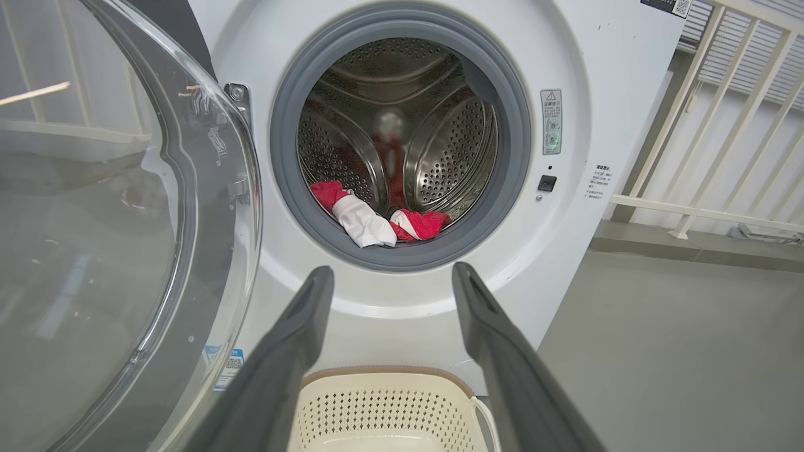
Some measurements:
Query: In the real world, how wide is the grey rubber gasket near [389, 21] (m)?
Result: 0.320m
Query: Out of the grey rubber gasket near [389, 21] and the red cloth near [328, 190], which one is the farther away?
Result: the red cloth
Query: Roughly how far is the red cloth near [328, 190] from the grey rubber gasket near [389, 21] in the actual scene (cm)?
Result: 26.2cm
